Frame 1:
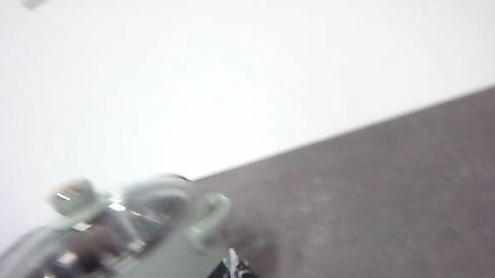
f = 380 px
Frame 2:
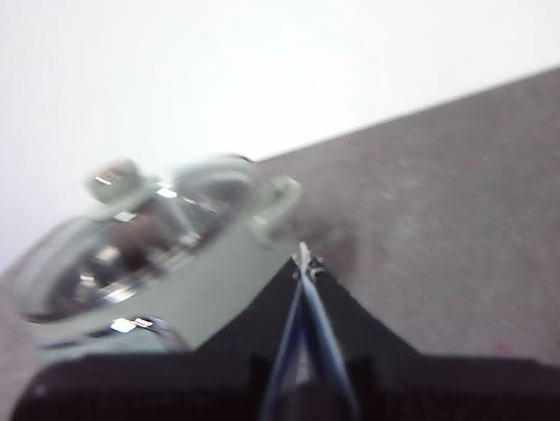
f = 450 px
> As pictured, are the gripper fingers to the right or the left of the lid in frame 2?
right
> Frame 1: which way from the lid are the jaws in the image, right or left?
right
